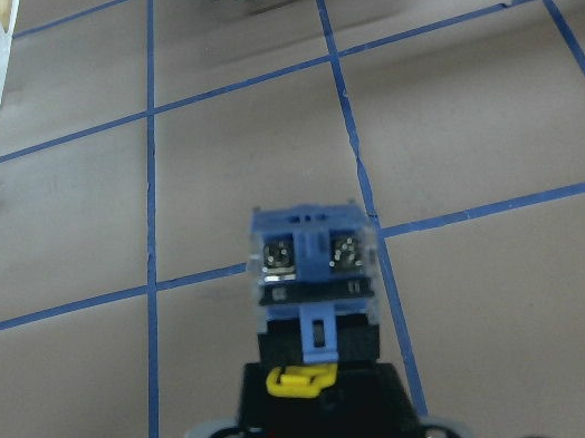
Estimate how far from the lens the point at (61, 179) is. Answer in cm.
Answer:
63.9 centimeters
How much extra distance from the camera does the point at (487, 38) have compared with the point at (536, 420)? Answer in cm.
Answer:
16.4 centimeters
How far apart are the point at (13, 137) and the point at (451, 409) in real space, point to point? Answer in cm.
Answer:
63.5 centimeters
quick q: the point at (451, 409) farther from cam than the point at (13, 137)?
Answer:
No
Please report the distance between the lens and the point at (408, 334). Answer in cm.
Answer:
45.5 centimeters
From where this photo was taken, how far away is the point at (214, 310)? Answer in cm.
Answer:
51.2 centimeters
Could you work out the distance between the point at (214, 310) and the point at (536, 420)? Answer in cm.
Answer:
29.3 centimeters
